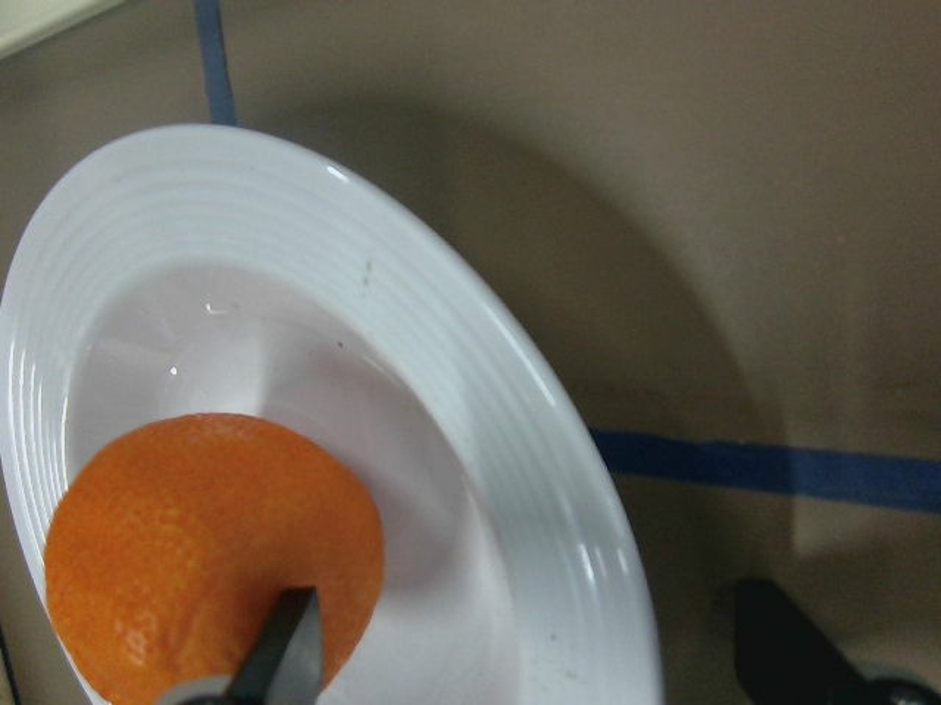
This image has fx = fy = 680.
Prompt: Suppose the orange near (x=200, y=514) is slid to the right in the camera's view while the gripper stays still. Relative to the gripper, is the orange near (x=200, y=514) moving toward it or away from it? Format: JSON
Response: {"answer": "toward it"}

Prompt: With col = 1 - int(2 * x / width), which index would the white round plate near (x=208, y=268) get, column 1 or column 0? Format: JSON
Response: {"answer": "column 1"}

